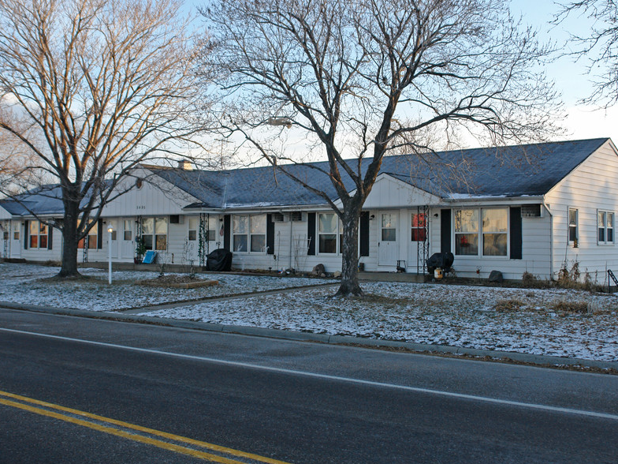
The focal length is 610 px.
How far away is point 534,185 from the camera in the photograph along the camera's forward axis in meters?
19.8

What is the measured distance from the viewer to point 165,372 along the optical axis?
8.23 m

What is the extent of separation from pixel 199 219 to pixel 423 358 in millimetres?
20020

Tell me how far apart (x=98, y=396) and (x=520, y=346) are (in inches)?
264

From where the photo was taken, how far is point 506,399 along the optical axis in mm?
7039

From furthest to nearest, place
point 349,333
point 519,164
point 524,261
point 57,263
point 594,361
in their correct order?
point 57,263
point 524,261
point 519,164
point 349,333
point 594,361

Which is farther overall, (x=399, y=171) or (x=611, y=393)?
(x=399, y=171)

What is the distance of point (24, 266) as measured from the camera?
1306 inches

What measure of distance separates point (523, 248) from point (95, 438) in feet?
55.7

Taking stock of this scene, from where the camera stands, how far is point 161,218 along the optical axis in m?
29.9

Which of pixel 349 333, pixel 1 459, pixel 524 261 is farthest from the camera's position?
pixel 524 261

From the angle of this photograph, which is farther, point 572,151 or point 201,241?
point 201,241

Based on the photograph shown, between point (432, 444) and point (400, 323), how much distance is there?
23.3 feet

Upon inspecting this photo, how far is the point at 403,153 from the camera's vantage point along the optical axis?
609 inches

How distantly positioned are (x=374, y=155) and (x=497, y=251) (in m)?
7.17

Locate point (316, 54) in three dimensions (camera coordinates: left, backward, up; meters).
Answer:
(-0.19, -15.27, 4.42)

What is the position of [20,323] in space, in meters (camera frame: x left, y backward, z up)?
(6.29, -13.47, -1.98)

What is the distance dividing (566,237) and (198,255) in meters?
15.8

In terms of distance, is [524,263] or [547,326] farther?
[524,263]

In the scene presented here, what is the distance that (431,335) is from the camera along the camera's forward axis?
11196 millimetres

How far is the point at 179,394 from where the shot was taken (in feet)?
23.0

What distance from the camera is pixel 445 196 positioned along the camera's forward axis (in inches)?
812

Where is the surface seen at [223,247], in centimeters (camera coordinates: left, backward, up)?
(383, -2758, -68)
